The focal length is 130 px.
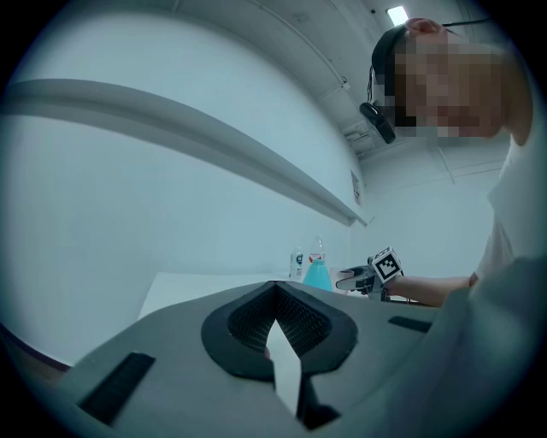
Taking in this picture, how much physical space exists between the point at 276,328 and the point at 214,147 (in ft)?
2.814

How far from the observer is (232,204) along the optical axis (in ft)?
2.322

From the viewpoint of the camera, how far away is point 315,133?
1210 mm

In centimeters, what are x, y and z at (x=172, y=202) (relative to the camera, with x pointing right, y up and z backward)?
(-47.9, 7.7, -50.9)

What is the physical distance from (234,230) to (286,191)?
52.9 centimetres

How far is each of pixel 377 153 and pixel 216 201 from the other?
3.341 meters

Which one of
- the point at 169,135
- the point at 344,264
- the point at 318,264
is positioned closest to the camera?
the point at 318,264

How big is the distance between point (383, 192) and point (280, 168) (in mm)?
2434

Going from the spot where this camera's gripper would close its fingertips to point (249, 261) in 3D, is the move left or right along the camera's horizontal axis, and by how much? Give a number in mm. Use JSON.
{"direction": "left", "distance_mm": 153}

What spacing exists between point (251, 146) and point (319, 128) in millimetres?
1090

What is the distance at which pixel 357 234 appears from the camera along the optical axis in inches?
77.12

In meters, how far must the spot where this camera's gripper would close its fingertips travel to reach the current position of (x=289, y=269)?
0.878

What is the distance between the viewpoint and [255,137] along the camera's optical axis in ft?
2.200

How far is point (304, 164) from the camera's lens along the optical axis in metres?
0.955

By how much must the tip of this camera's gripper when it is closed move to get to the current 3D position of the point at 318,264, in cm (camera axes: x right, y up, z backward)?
(8.4, -4.4, -14.8)

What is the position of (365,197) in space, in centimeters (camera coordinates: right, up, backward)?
(187.3, 44.8, -233.8)

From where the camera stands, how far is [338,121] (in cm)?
184.3

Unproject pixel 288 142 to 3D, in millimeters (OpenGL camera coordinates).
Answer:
(100, 562, -866)

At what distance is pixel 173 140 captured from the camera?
1.703ft

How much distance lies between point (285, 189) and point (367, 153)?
270.1 cm

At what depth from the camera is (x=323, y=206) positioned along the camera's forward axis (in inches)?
53.92

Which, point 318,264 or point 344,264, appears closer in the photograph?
point 318,264

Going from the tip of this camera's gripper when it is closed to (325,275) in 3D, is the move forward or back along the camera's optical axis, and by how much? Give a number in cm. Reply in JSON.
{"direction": "forward", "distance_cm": 13.7}

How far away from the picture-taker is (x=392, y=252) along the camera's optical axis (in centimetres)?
25.8

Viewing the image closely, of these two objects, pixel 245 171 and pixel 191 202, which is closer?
pixel 191 202

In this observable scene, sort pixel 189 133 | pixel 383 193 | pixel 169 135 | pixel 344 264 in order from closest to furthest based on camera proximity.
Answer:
pixel 169 135 < pixel 189 133 < pixel 344 264 < pixel 383 193
